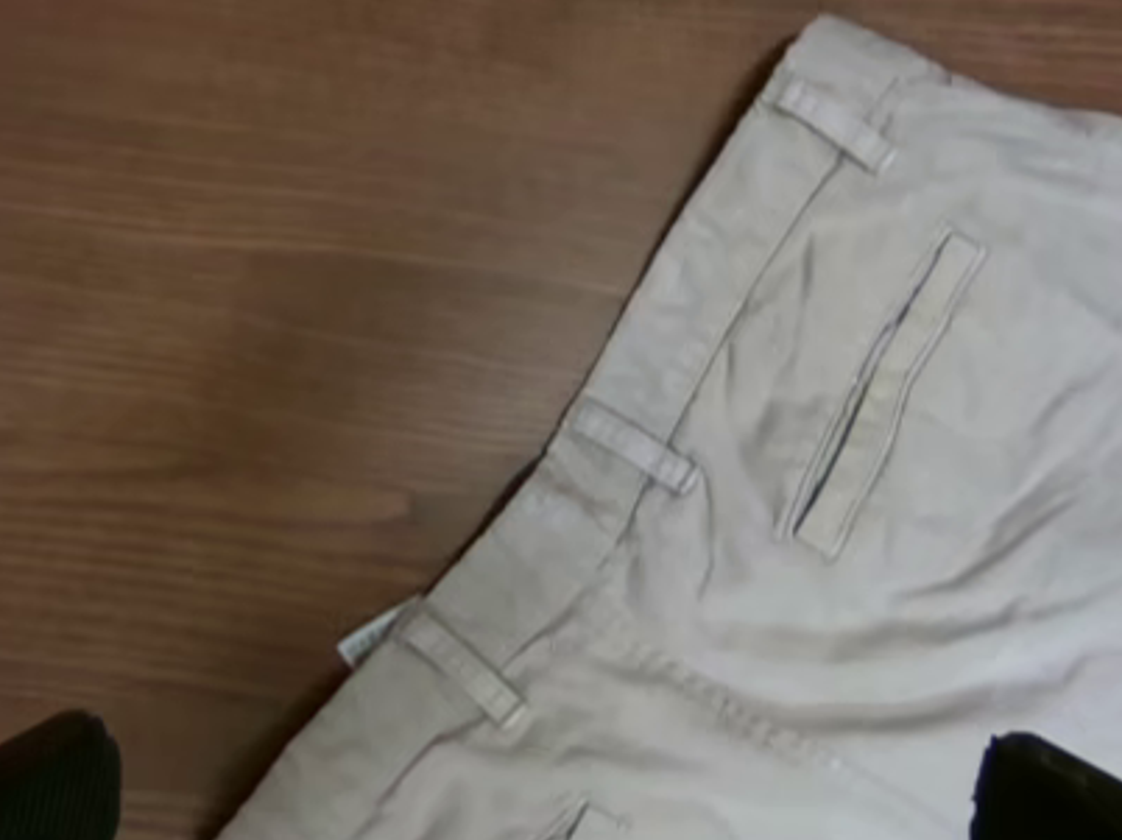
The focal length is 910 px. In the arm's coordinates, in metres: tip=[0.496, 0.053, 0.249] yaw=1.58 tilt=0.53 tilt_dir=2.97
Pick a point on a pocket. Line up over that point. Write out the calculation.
Pocket: pixel (863, 428)
Spot straight below the gripper: (478, 579)
Offset right in the picture ≈ 0.153 m
Offset up in the picture ≈ 0.060 m
Picture right, in the arm's axes = (cos(yaw), sin(yaw)) = (cos(1.58), sin(1.58)) = (-0.009, 1.000)
Picture up, in the arm's axes = (-sin(yaw), cos(yaw)) = (-1.000, -0.009)
Move = offset right · picture right + offset up · picture up = 0.153 · (-0.009, 1.000) + 0.060 · (-1.000, -0.009) = (-0.061, 0.152) m
New position = tip + move = (0.496, 0.053) + (-0.061, 0.152) = (0.435, 0.205) m
Length of the move = √((-0.061)² + 0.152²) = 0.164 m
Lined up before moving (within 0.02 m)? 0.164 ≥ 0.02, so no
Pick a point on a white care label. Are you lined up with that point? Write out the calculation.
White care label: pixel (361, 643)
Spot straight below the gripper: (478, 579)
Offset right in the picture ≈ -0.043 m
Offset up in the picture ≈ -0.025 m
Picture right, in the arm's axes = (cos(yaw), sin(yaw)) = (cos(1.58), sin(1.58)) = (-0.009, 1.000)
Picture up, in the arm's axes = (-sin(yaw), cos(yaw)) = (-1.000, -0.009)
Move = offset right · picture right + offset up · picture up = -0.043 · (-0.009, 1.000) + (-0.025) · (-1.000, -0.009) = (0.025, -0.043) m
New position = tip + move = (0.496, 0.053) + (0.025, -0.043) = (0.521, 0.010) m
Length of the move = √(0.025² + (-0.043)²) = 0.050 m
Lined up (within 0.02 m)? 0.050 ≥ 0.02, so no
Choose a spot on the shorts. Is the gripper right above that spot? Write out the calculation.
Shorts: pixel (986, 475)
Spot straight below the gripper: (478, 579)
Offset right in the picture ≈ 0.205 m
Offset up in the picture ≈ 0.041 m
Picture right, in the arm's axes = (cos(yaw), sin(yaw)) = (cos(1.58), sin(1.58)) = (-0.009, 1.000)
Picture up, in the arm's axes = (-sin(yaw), cos(yaw)) = (-1.000, -0.009)
Move = offset right · picture right + offset up · picture up = 0.205 · (-0.009, 1.000) + 0.041 · (-1.000, -0.009) = (-0.043, 0.205) m
New position = tip + move = (0.496, 0.053) + (-0.043, 0.205) = (0.453, 0.258) m
Length of the move = √((-0.043)² + 0.205²) = 0.209 m
Lined up (within 0.02 m)? 0.209 ≥ 0.02, so no
